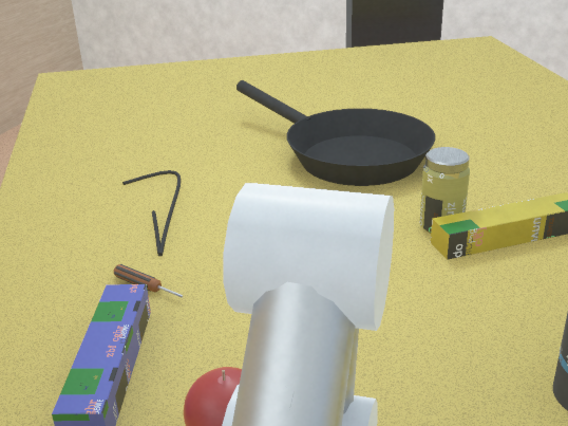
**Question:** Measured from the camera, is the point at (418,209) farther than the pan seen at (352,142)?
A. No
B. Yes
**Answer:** A

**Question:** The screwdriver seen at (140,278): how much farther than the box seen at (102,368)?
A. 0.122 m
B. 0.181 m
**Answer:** B

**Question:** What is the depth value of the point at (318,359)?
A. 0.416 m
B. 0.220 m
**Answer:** A

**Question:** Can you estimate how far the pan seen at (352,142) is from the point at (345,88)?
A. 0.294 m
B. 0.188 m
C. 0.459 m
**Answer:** A

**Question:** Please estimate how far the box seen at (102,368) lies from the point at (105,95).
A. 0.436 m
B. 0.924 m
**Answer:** B

